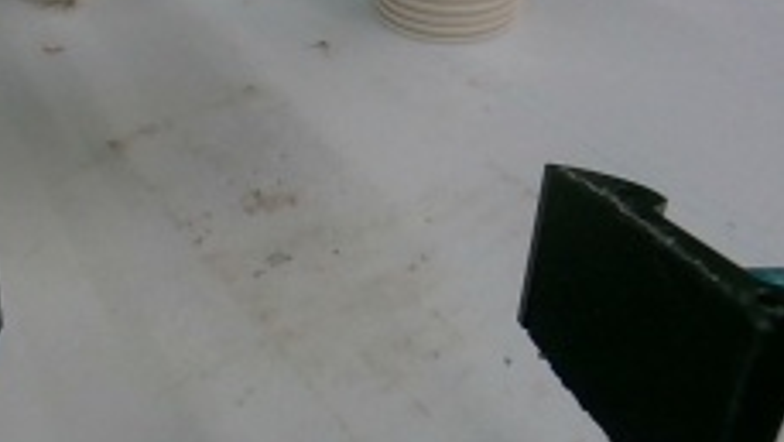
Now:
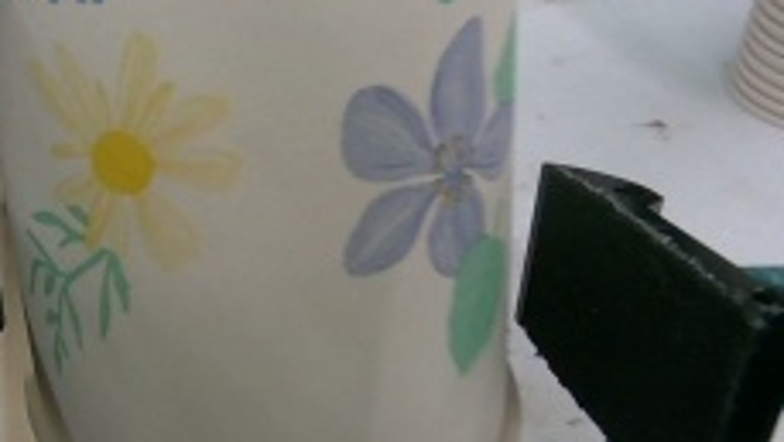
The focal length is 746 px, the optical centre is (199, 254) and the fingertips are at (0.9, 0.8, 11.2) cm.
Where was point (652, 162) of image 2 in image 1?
[320, 75]
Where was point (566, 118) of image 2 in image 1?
[253, 46]
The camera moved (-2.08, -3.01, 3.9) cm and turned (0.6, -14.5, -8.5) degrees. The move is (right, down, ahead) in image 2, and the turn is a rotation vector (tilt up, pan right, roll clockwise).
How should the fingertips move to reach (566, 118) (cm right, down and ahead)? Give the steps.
Match in image 1: (253, 46)
Lens distortion: small
Corrected for the turn = (253, 46) rotated by (-0.6, 14.5, 8.5) degrees = (482, 68)
Disparity in x = 482 - 566 = -84 px
Pixels from centre = 482 - 199 = 283 px
Depth = (focal length * move right - pixels from centre * move ahead) / disparity = (746 * (-2.08) - 283 * 3.9) / (-84) = (-1551.68 - 1103.7) / (-84) = -2655.38 / (-84) = 31.6 cm
Right of the camera = (x - centre x) * depth / focal length = (566 - 199) * 31.6 / 746 = 15.5 cm
Down from the camera = (y - centre y) * depth / focal length = (118 - 254) * 31.6 / 746 = -5.8 cm
Offset = (right, down, depth) - fingertips = (15.5, -5.8, 31.6) - (0.9, 0.8, 11.2) = (14.6, -6.6, 20.4) cm
Between the fingers? no
